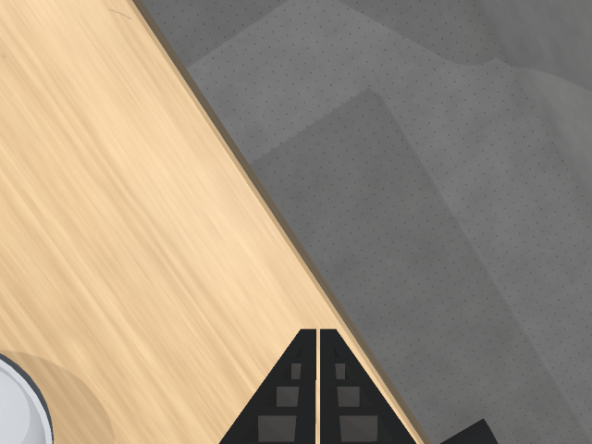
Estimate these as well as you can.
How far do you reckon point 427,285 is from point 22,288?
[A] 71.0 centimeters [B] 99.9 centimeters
A
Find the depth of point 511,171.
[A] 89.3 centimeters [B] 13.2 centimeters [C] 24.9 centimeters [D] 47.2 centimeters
A
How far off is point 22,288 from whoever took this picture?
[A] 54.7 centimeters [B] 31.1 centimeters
B
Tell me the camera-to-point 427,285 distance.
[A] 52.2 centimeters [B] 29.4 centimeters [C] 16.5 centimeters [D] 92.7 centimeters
D
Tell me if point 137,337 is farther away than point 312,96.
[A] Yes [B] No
B
